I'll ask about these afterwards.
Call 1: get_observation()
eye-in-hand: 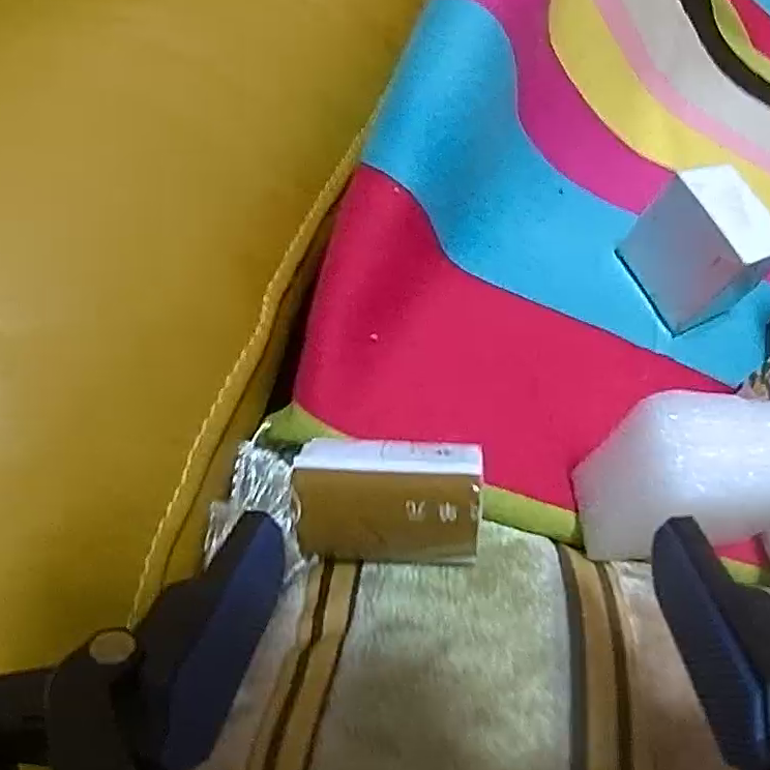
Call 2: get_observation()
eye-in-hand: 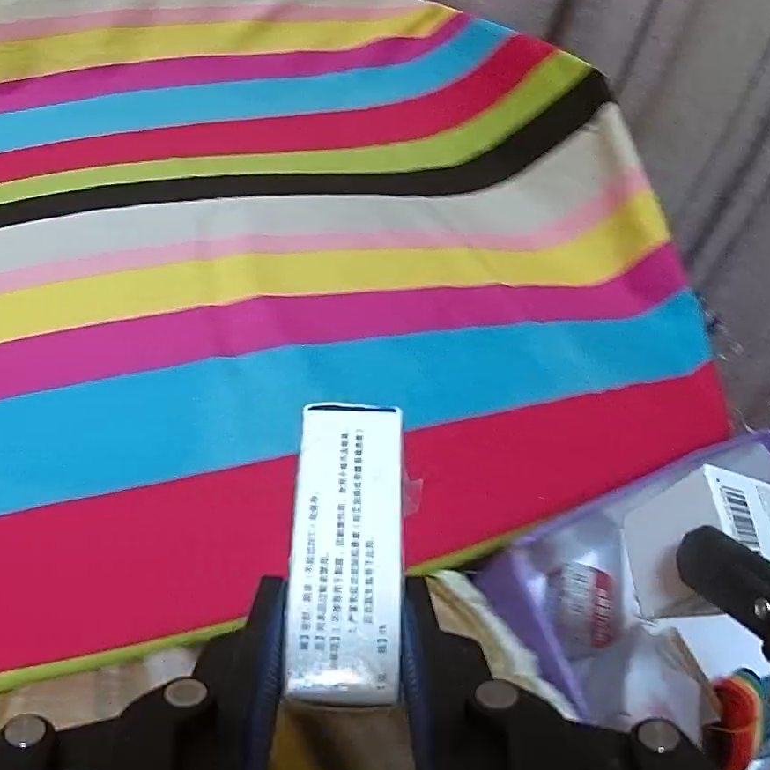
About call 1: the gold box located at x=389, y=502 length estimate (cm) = 4.0
